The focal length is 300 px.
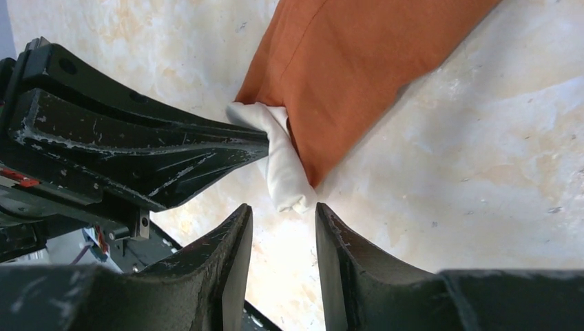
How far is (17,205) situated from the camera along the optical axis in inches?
6.10

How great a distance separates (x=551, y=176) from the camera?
0.127 meters

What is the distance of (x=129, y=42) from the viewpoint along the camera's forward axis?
293mm

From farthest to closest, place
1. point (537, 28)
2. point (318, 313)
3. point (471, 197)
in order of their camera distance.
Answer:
1. point (318, 313)
2. point (471, 197)
3. point (537, 28)

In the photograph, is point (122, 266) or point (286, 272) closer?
point (286, 272)

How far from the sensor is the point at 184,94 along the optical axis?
0.855ft

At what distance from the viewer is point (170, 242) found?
33.9cm

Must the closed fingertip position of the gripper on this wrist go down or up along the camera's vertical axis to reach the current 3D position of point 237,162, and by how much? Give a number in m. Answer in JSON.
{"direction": "up", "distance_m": 0.024}

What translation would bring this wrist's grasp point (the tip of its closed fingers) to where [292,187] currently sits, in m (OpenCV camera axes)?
(0.004, -0.009, 0.030)

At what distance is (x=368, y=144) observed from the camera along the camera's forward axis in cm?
17.3

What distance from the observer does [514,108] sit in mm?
129

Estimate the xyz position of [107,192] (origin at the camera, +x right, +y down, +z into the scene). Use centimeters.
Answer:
(-10.6, 1.4, 17.0)

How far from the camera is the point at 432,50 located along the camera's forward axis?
13.7cm

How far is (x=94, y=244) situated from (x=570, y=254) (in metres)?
0.570

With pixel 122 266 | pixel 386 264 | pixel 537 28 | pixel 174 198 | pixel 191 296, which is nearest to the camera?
pixel 191 296

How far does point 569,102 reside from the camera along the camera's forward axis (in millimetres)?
119

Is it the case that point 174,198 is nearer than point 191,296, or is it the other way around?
point 191,296

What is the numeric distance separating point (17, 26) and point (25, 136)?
0.521 m

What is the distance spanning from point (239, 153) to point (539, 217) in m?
0.157

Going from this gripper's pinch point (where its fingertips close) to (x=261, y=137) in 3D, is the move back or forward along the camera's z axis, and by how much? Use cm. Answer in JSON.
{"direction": "forward", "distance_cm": 4.0}

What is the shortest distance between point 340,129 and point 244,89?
0.253 ft

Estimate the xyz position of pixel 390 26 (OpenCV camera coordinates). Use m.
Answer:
(0.047, -0.067, 0.142)

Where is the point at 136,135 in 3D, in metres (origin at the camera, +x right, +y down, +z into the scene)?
(-0.078, -0.016, 0.148)

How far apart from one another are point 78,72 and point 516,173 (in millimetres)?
208

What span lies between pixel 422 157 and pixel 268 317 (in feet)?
0.652

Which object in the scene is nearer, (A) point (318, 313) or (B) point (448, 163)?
(B) point (448, 163)

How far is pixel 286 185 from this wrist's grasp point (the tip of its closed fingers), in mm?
33
